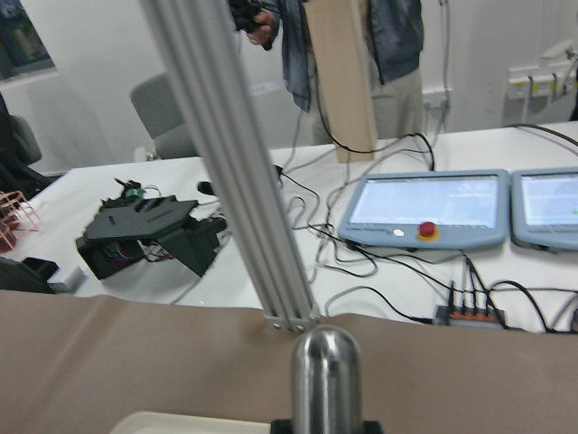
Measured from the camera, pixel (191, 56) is 35.1 cm away.
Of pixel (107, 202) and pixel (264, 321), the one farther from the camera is pixel (107, 202).
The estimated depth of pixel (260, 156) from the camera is 40.0 cm.
